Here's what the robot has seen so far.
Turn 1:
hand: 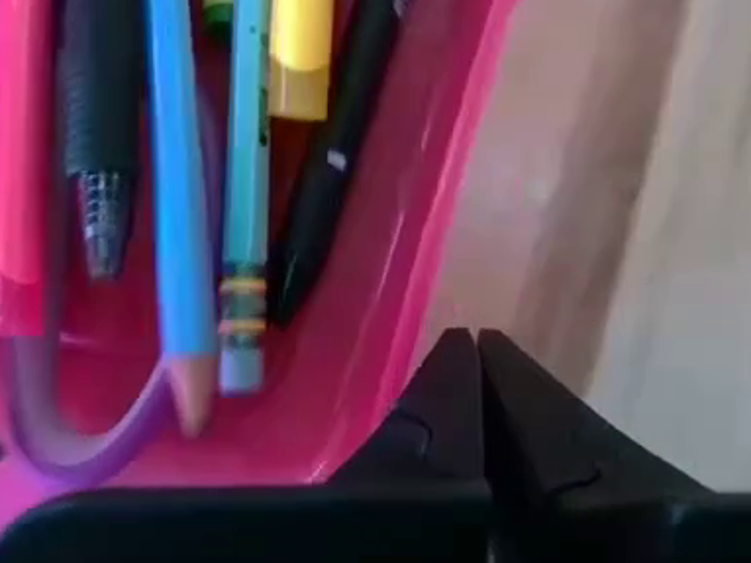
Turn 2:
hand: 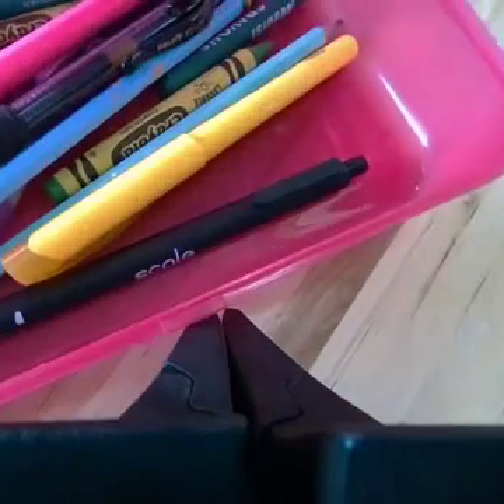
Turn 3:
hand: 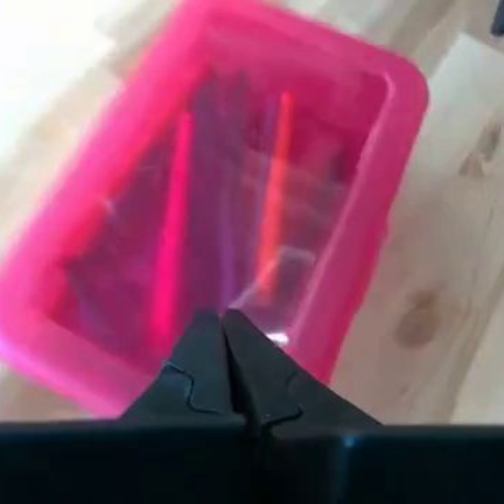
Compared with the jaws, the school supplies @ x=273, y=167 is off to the right.
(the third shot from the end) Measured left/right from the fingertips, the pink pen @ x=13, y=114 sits 7.7 cm left.
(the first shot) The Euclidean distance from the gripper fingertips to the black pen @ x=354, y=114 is 5.3 cm.
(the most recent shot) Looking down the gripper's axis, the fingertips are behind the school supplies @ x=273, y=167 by 16.4 cm.
